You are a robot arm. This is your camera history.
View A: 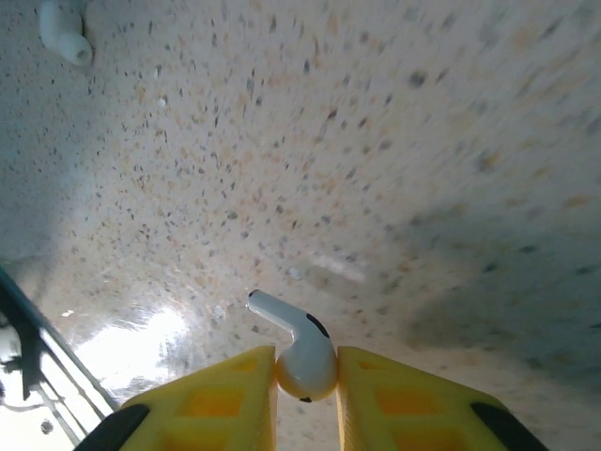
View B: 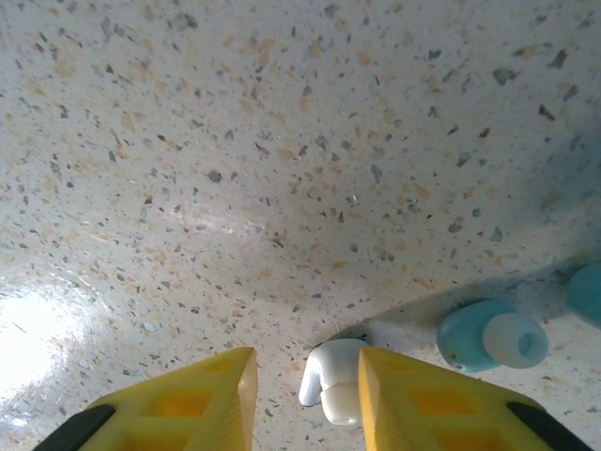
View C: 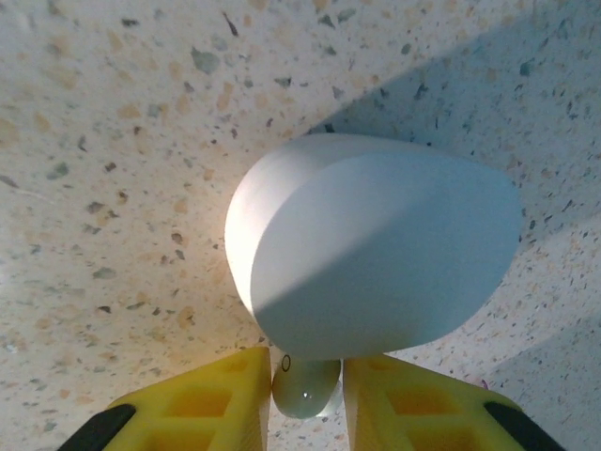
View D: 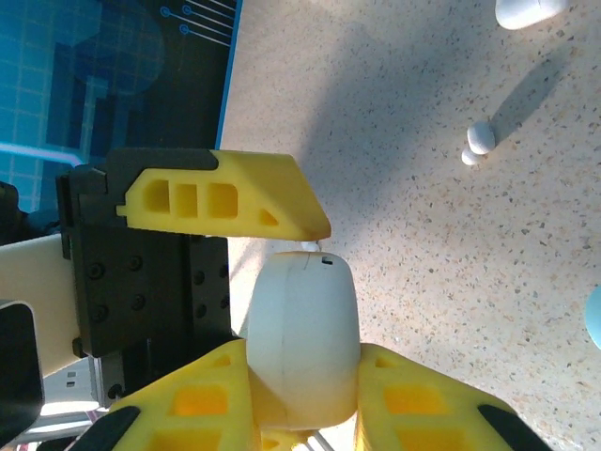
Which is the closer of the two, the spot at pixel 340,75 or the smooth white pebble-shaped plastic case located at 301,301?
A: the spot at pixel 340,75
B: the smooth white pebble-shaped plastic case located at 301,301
B
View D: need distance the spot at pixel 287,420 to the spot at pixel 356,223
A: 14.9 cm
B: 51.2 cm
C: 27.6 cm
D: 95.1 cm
C
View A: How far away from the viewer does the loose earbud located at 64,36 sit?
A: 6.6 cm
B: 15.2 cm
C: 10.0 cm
B
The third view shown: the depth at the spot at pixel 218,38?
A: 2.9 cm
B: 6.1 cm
B
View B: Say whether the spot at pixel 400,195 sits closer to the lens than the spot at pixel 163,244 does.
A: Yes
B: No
A
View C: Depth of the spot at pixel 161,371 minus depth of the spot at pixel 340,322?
2.1 cm
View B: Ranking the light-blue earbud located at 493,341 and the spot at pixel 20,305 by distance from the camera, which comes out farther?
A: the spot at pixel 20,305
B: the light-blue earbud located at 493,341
A
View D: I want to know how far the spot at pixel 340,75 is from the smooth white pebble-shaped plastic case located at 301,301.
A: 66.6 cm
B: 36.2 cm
B
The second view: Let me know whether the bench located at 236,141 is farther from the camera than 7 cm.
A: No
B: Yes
B
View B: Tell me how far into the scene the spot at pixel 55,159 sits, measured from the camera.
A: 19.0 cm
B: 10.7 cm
B
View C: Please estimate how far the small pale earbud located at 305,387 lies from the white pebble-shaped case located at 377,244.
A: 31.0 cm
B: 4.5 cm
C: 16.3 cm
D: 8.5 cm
B
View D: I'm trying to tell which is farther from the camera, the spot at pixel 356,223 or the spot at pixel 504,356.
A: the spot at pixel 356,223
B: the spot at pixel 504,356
A
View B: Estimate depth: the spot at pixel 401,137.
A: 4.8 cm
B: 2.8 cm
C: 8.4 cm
C
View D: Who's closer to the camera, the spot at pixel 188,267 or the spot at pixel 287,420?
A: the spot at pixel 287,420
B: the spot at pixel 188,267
A
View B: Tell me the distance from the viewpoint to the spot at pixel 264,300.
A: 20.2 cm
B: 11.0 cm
B
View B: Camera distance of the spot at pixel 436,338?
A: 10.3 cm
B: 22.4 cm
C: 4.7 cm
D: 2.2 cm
A
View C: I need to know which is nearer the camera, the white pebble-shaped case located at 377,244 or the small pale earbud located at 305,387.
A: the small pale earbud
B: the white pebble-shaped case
B
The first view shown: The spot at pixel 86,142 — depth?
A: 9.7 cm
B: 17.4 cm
B
